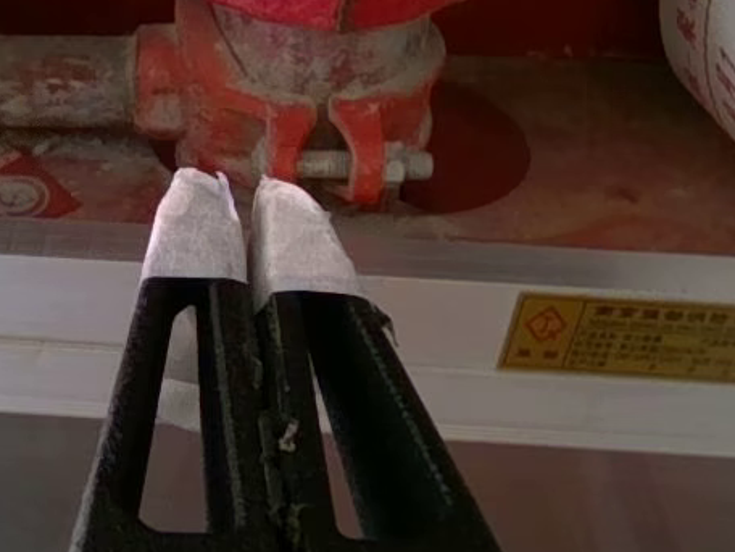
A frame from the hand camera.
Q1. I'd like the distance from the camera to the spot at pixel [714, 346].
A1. approx. 357 mm

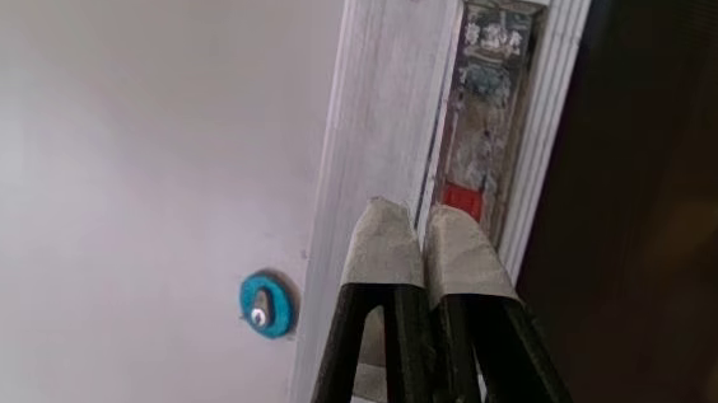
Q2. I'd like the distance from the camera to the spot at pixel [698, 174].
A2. approx. 331 mm

